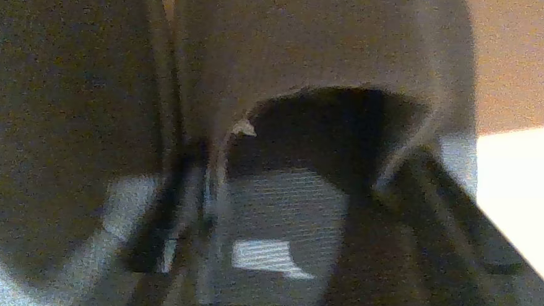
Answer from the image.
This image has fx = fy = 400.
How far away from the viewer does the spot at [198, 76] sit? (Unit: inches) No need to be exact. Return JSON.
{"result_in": 4}

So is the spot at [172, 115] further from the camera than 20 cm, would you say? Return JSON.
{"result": false}

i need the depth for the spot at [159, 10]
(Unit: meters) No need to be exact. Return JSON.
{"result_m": 0.11}

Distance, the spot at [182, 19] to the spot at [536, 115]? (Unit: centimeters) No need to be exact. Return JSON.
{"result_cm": 14}

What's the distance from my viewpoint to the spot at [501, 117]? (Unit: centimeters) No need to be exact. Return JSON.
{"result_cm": 16}

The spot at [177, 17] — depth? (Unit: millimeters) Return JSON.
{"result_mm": 114}

